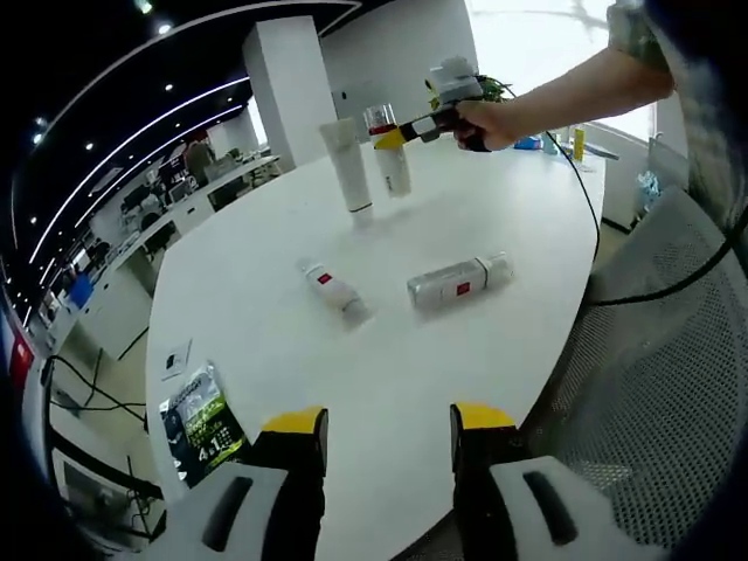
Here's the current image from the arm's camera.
> Would a right-to-left scan of this photo reach the small white bottle at [463, 279] before the green packet at [206, 437]?
yes
> If air were blown at the green packet at [206, 437] from the photo's middle outward, which way would the green packet at [206, 437] be pushed, left or right?
left
> If the gripper ignored the item closer to the image's top edge, which of the small white bottle at [463, 279] or the green packet at [206, 437] would it pick?
the green packet
